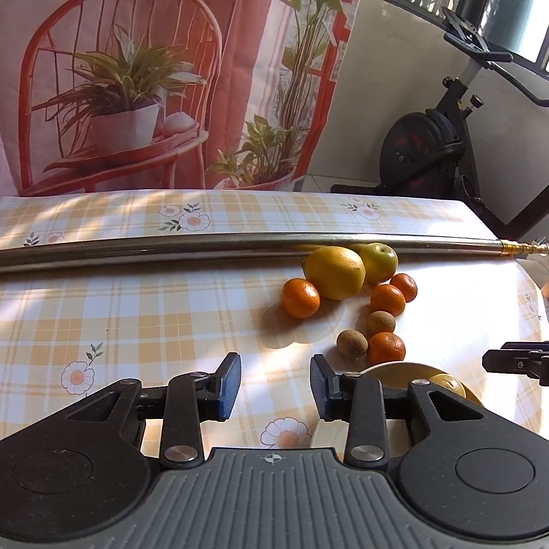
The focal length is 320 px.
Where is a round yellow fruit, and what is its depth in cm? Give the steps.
Location: (334, 269)
Edges: (302, 267), (364, 278)
Size in the image = √((364 - 302)² + (278 - 267)²) = 63 px
Physical size ≈ 6.3 cm
Distance from the camera = focal length × physical size / size in the image = 320 × 6.3 / 63 = 32.0 cm
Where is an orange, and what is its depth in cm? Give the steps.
Location: (299, 296)
Edges: (290, 279), (309, 316)
Size in the image = √((309 - 290)² + (316 - 279)²) = 42 px
Physical size ≈ 3.9 cm
Distance from the camera = focal length × physical size / size in the image = 320 × 3.9 / 42 = 29.7 cm
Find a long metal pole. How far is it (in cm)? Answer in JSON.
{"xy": [224, 245], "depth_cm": 32.4}
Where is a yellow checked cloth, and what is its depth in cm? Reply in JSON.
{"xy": [27, 346], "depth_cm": 22.0}
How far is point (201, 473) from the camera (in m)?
0.054
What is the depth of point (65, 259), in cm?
27.4
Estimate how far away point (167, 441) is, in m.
0.064
